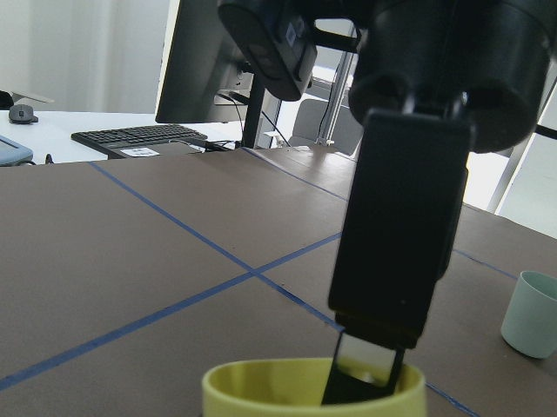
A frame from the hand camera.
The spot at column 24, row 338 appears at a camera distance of 0.33 m.
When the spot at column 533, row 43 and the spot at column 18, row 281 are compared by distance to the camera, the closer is the spot at column 533, row 43.
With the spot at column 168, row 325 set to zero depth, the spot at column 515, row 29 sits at -0.26 m.
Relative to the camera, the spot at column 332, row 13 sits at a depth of 0.18 m.
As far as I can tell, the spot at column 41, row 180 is 0.60 m from the camera.
